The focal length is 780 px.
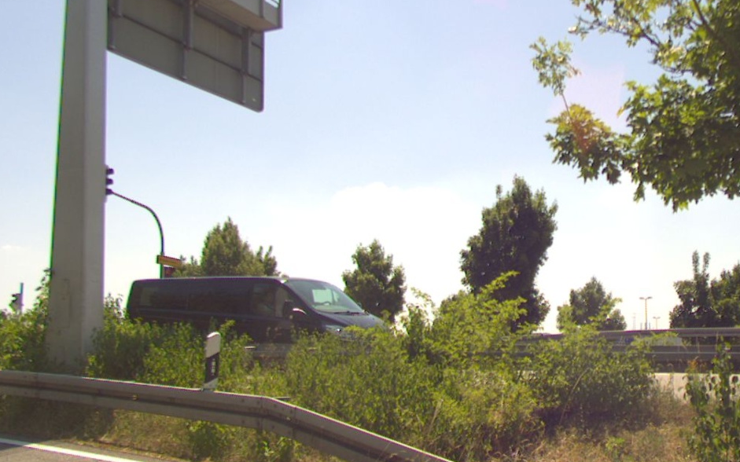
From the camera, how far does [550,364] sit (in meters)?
8.28

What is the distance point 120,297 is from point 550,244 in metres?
26.0

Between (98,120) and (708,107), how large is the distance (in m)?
9.76

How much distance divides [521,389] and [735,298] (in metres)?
39.0

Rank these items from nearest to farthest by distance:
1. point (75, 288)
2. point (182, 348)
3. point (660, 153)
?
1. point (660, 153)
2. point (182, 348)
3. point (75, 288)

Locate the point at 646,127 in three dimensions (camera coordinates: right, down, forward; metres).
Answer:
(1.68, -0.62, 4.63)

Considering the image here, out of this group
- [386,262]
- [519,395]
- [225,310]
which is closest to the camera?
[519,395]

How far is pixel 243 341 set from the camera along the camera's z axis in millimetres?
10820

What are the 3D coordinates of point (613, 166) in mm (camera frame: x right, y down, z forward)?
(1784, -473, 5583)

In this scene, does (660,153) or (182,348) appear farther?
(182,348)

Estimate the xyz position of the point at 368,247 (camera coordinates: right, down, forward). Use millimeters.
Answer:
(41, 1141, 53234)

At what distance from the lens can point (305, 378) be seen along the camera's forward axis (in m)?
9.27

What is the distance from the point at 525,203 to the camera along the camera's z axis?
1383 inches

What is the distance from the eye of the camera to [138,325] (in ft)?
40.4

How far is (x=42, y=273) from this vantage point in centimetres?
1210

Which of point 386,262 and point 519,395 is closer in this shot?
point 519,395

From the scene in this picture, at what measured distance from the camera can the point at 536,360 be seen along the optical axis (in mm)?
8606

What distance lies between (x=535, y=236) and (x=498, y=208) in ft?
7.94

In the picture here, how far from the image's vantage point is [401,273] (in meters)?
51.8

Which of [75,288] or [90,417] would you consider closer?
[90,417]

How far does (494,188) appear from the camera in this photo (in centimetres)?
3706

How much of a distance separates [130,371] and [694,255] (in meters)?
32.6

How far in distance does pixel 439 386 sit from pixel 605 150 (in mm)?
3472
